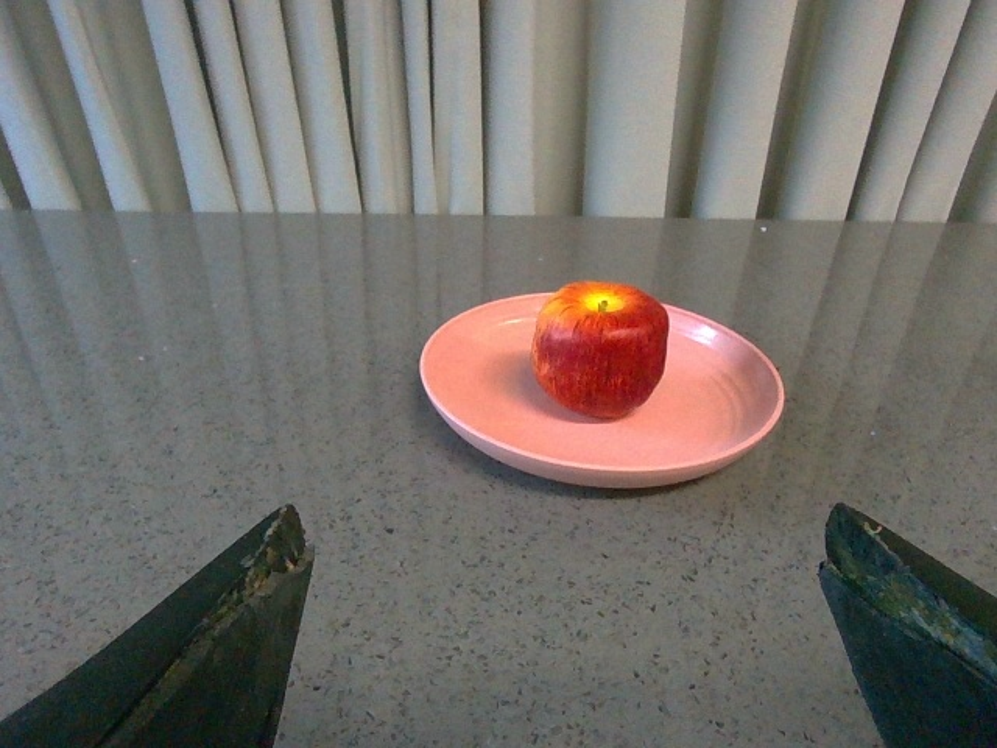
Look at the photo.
1. Would shifting the gripper slightly rightward, as seen by the camera, bring it nearer to the apple?
yes
2. As the wrist camera sees it, which direction, left or right, brings the gripper toward contact with the apple?
right
3. Suppose the planner flips the frame vertically. Which side, left or right, holds the plate at (714,405)?
right
